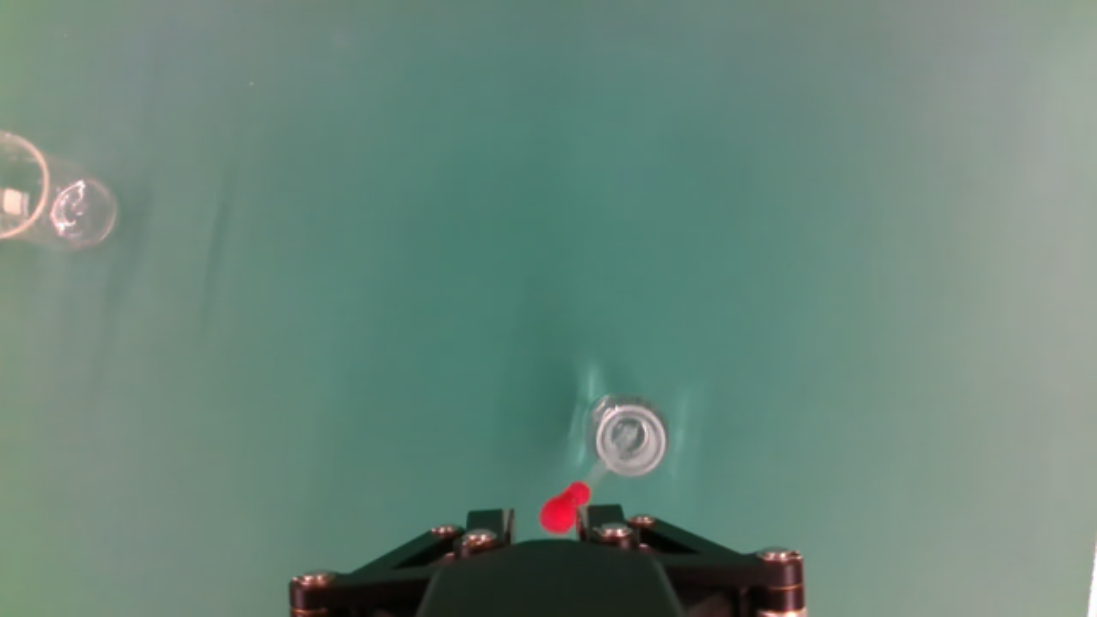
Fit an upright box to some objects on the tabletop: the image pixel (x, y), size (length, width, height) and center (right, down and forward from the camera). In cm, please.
small glass vial: [628, 434], [3.8, 3.8, 7.9], [4.4, 7.0, 44.0] cm

